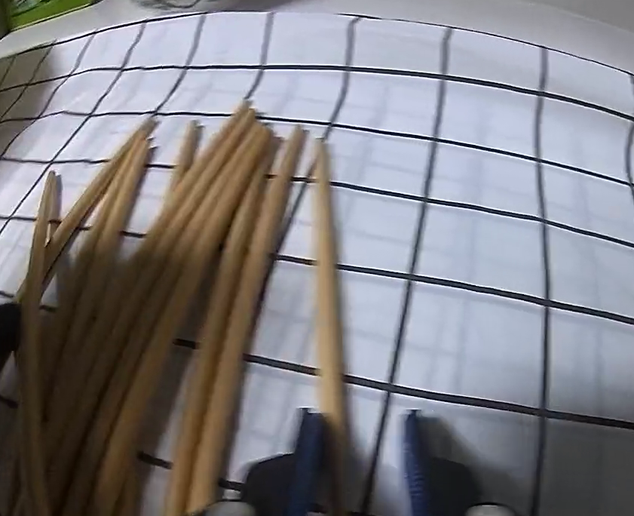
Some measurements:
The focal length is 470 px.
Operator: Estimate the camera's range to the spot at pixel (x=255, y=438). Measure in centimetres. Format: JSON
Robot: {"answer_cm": 12.5}
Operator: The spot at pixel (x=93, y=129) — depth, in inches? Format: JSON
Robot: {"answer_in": 9.0}
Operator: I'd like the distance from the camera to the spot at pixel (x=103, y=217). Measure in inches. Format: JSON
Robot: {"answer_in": 7.2}
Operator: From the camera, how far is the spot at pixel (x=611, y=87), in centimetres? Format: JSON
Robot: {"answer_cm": 17.8}
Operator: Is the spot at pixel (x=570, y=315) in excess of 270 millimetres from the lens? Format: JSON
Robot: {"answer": false}
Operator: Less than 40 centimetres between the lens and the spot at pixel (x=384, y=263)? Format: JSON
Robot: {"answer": true}
